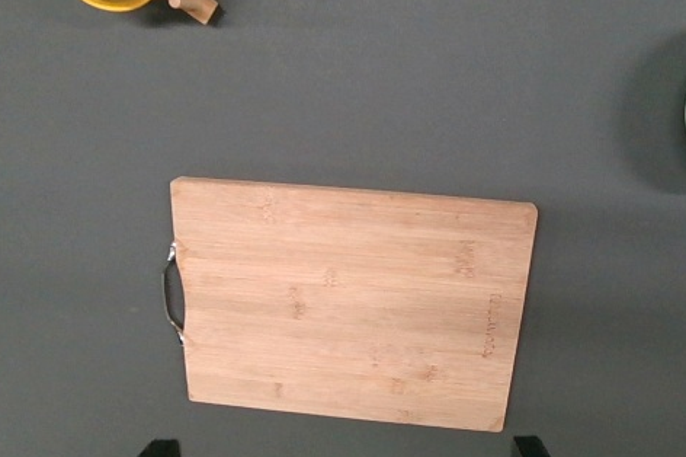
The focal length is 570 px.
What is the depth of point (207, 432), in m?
0.617
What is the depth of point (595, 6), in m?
0.442
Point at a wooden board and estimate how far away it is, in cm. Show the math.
Position in the image: (361, 304)
Endpoints: (183, 290), (521, 318)
Size in the image = sqrt((521 - 183)^2 + (318 - 290)^2) = 339 px
Actual size: about 32.6 cm
Depth = focal length * actual size / size in the image = 570 * 32.6 / 339 = 54.8 cm
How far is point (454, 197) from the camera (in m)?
0.502
